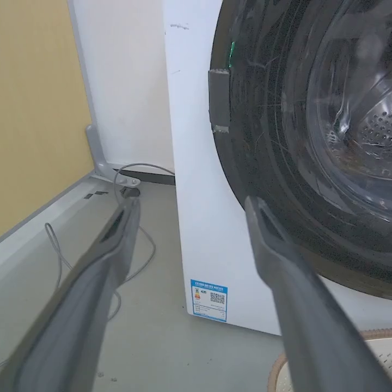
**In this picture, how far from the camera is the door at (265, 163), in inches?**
The distance between the lens and the door at (265, 163) is 11.6 inches.

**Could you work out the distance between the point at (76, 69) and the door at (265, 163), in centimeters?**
Taking depth into account, the point at (76, 69) and the door at (265, 163) are 80.7 centimeters apart.

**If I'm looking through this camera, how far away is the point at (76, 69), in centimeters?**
In this image, the depth of the point at (76, 69) is roughly 84.4 centimeters.

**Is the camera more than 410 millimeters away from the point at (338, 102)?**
No

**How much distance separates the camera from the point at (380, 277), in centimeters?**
The distance between the lens and the point at (380, 277) is 32.9 centimeters.

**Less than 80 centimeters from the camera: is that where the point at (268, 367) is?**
Yes

